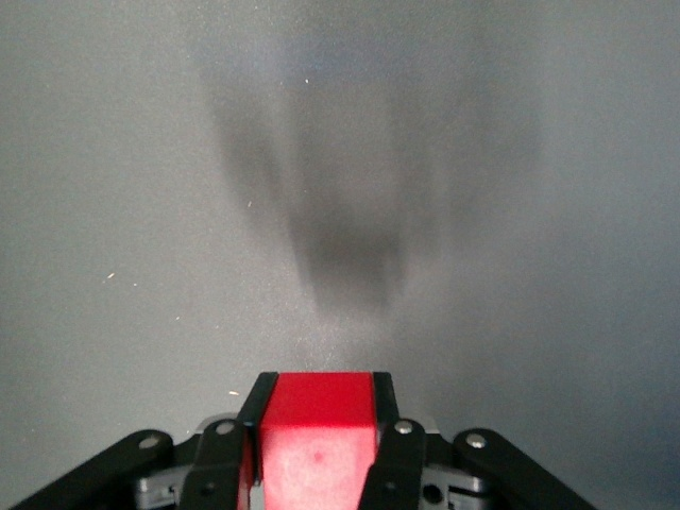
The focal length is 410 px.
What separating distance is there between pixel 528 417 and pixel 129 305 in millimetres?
229

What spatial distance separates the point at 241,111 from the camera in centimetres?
18.5

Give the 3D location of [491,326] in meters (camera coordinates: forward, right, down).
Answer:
(0.217, 0.079, 0.037)

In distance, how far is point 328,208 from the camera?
19.8cm

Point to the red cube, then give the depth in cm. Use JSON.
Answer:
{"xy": [317, 431], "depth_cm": 11.8}

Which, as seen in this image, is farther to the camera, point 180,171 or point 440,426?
point 440,426

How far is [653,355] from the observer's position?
0.22 metres

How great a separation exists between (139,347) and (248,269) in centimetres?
7.7

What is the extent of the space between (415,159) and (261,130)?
0.237 feet

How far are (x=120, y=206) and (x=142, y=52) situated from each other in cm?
7.1

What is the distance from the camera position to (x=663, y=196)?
0.641 ft

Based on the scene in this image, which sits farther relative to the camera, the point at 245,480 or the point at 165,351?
the point at 165,351

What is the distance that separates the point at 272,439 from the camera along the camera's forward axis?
0.386 feet

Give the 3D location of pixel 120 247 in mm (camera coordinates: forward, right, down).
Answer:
(204, -111, -5)

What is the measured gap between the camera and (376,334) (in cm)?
21.8

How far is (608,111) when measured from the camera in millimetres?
184

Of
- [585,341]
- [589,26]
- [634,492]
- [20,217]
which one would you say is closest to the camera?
[589,26]

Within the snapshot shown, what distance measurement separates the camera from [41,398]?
23.0 centimetres
